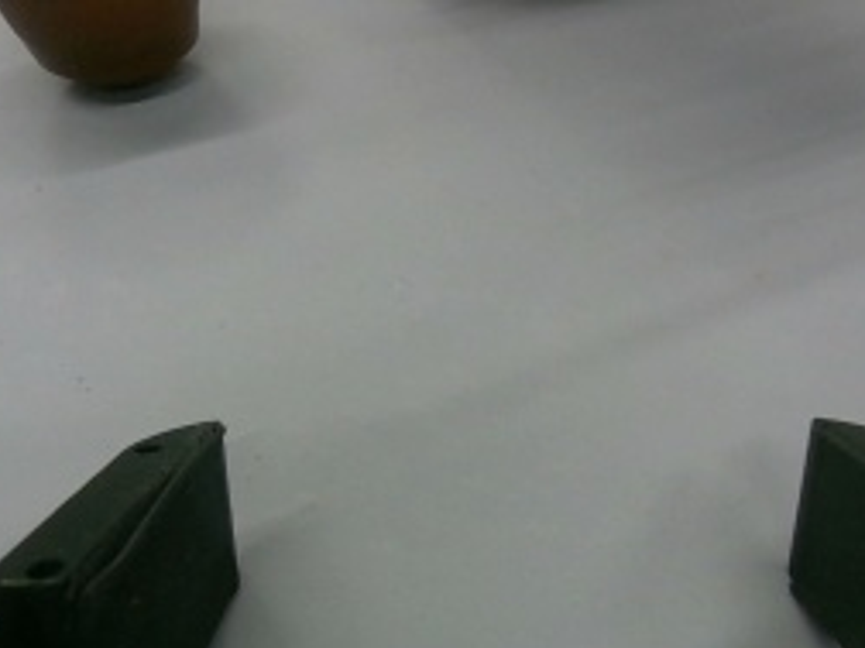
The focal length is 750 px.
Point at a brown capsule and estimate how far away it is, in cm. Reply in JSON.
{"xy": [97, 39], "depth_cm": 15.3}
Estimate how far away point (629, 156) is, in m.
0.162
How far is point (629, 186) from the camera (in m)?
0.155
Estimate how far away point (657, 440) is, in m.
0.115
